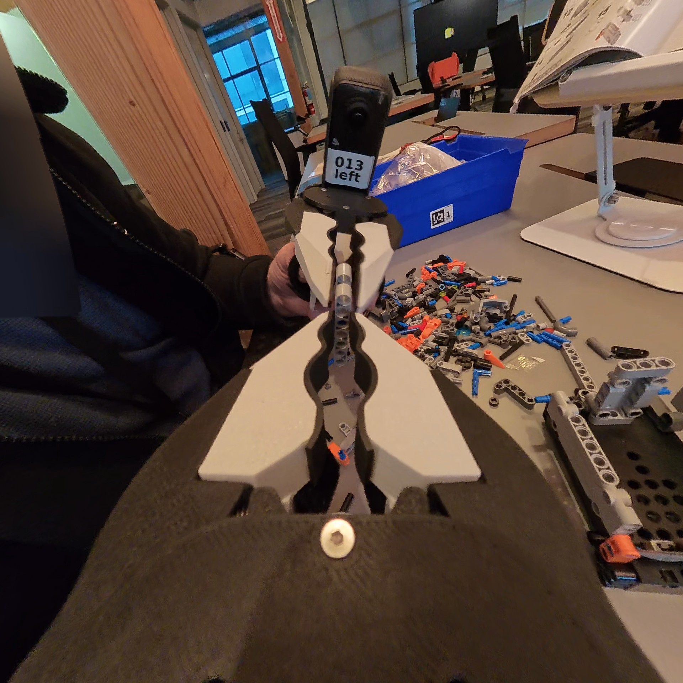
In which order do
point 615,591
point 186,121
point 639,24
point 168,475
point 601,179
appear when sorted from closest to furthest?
1. point 168,475
2. point 615,591
3. point 639,24
4. point 601,179
5. point 186,121

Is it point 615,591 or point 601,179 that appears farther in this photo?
point 601,179

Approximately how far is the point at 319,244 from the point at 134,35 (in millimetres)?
698

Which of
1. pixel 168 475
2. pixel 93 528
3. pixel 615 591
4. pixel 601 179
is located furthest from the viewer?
pixel 601 179

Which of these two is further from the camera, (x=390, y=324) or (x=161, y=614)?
(x=390, y=324)

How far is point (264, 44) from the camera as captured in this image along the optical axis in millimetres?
4898

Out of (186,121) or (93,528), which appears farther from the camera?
(186,121)

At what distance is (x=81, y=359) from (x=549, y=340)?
0.409 meters

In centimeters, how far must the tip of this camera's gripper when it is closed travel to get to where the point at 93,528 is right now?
22.2

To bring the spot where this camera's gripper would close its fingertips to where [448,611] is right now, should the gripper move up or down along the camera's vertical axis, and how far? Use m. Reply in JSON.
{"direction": "down", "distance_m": 0.054}

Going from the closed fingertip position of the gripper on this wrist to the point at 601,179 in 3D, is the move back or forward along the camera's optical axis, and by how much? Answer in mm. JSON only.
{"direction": "forward", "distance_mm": 230}

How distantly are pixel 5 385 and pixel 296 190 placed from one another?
2.305 m

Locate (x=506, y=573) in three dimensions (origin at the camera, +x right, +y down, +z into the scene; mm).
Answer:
(26, 37, 46)

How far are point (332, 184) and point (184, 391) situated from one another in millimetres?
256

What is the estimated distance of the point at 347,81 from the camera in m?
0.196

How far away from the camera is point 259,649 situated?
3.8 cm

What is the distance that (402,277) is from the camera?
44.3 cm

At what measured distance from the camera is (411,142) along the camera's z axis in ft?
3.539

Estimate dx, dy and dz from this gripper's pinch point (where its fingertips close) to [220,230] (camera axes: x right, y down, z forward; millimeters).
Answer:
(-312, -271, 588)

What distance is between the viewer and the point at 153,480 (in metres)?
0.062

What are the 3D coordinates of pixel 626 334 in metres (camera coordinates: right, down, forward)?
(0.261, -0.006, 0.262)

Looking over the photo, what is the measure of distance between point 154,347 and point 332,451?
0.209 meters

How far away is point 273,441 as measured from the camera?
0.071m

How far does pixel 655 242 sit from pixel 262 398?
18.78 inches

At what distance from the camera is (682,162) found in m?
0.465

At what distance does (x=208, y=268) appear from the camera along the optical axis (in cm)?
41.4

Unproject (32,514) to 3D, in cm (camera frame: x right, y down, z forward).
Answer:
(-18.2, 10.2, 16.9)
